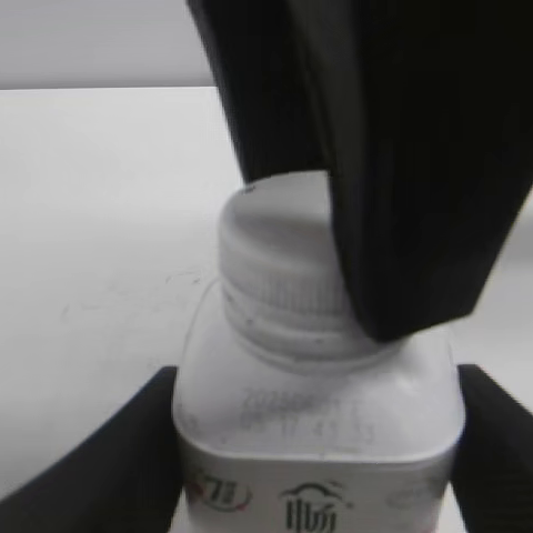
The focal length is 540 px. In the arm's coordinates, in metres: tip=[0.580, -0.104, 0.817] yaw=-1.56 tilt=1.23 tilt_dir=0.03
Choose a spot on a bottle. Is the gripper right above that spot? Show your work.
Bottle: at (318, 433)
Spot straight below the gripper: (319, 409)
Error right in the image ≈ 0.001 m
Error up in the image ≈ -0.017 m
Image right, in the arm's axes = (cos(yaw), sin(yaw)) = (cos(-1.56), sin(-1.56)) = (0.011, -1.000)
Image up, in the arm's axes = (-sin(yaw), cos(yaw)) = (1.000, 0.011)
Move = error right * image right + error up * image up = 0.001 * (0.011, -1.000) + (-0.017) * (1.000, 0.011) = (-0.017, -0.001) m
New position = tip + move = (0.580, -0.104) + (-0.017, -0.001) = (0.563, -0.105) m
Distance to move = sqrt((-0.017)^2 + (-0.001)^2) = 0.017 m
Lined up (within 0.02 m)? 0.017 < 0.02, so yes
